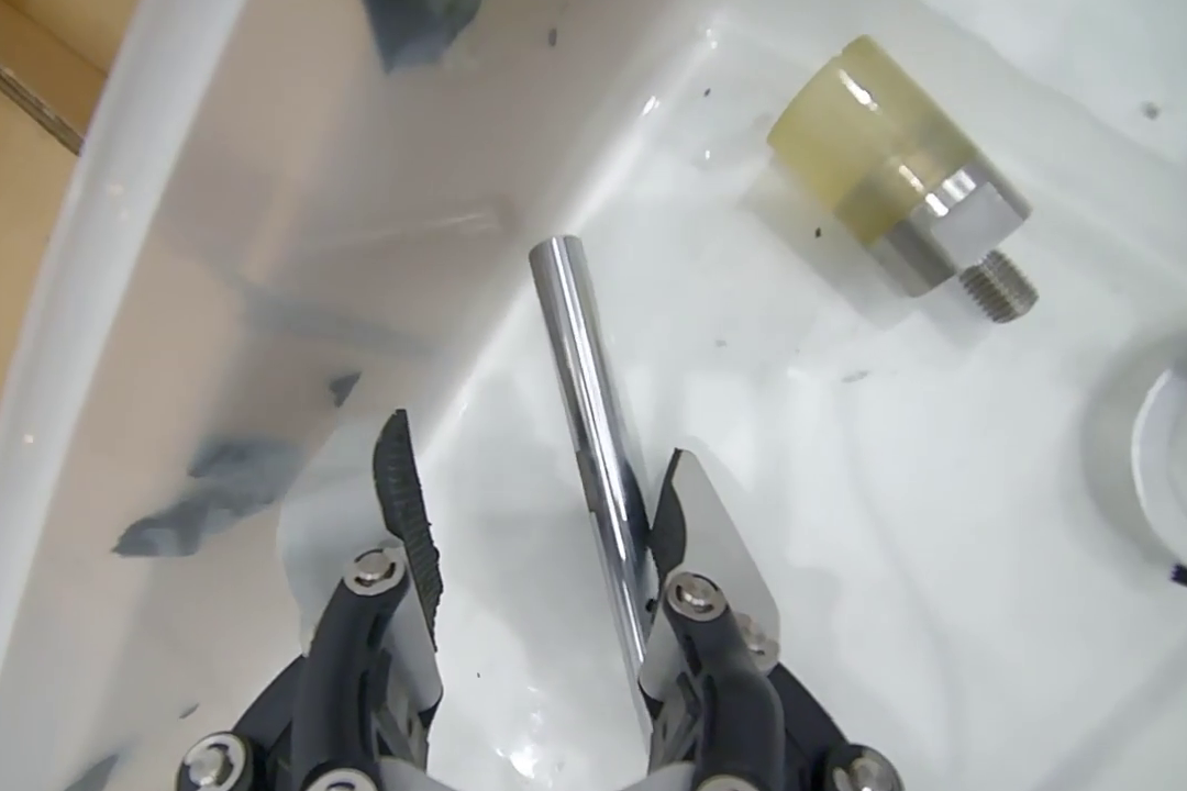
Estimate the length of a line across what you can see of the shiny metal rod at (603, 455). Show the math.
True size: about 9.3 cm
Edge pixels: (552, 237), (640, 608)
Apparent size = sqrt((640 - 552)^2 + (608 - 237)^2) = 381 px
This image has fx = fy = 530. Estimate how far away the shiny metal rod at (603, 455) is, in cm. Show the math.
Distance from the camera = focal length * true size / apparent size = 530 * 9.3 / 381 = 12.9 cm
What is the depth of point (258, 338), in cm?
9.1
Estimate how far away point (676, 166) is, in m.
0.13
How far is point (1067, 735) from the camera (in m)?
0.11
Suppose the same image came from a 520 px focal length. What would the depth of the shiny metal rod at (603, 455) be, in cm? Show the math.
Distance from the camera = focal length * true size / apparent size = 520 * 9.3 / 381 = 12.7 cm
